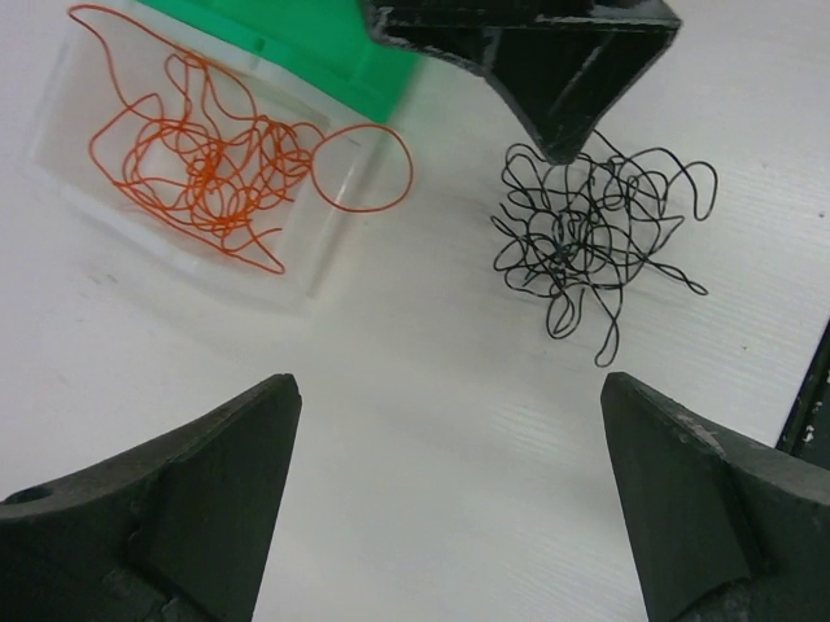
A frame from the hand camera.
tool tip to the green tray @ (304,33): 12 in
